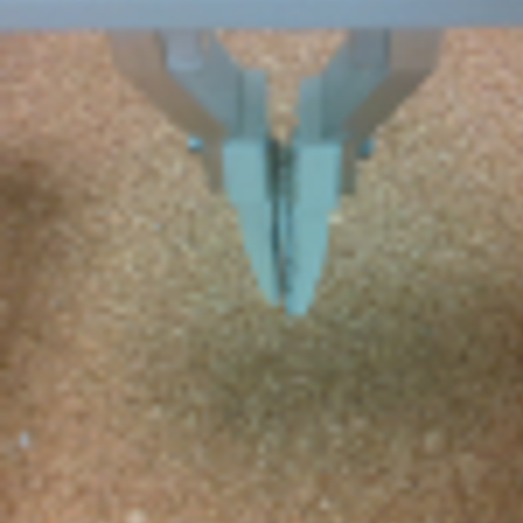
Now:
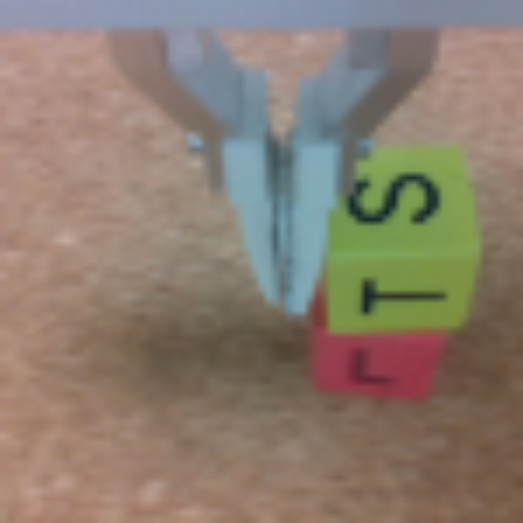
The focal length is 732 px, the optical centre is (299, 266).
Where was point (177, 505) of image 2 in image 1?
[450, 451]
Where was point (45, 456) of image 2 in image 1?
[337, 399]
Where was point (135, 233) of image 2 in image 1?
[395, 217]
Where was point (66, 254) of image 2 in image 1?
[337, 231]
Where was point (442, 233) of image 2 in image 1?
out of view
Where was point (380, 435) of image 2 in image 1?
out of view
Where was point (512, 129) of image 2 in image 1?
out of view
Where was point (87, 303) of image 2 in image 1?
[359, 275]
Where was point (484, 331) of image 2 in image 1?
out of view
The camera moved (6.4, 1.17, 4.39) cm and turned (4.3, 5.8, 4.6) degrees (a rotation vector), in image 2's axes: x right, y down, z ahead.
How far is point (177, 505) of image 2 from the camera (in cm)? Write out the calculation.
Same point in image 1: (450, 451)
Lens distortion: small
Corrected for the turn = (450, 451) rotated by (-4.3, -5.8, -4.6) degrees = (393, 497)
Disparity in x = 393 − 177 = 216 px
Pixels from centre = 393 − 299 = 94 px
Depth = (focal length × move right − pixels from centre × move ahead) / disparity = (732 × 6.4 − 94 × 4.39) / 216 = (4684.8 − 412.66) / 216 = 4272.14 / 216 = 19.8 cm
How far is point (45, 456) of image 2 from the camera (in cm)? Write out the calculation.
Same point in image 1: (337, 399)
Lens distortion: small
Corrected for the turn = (337, 399) rotated by (-4.3, -5.8, -4.6) degrees = (276, 456)
Disparity in x = 276 − 45 = 231 px
Pixels from centre = 276 − 299 = -23 px
Depth = (focal length × move right − pixels from centre × move ahead) / disparity = (732 × 6.4 − (-23) × 4.39) / 231 = (4684.8 − (-100.97)) / 231 = 4785.77 / 231 = 20.7 cm
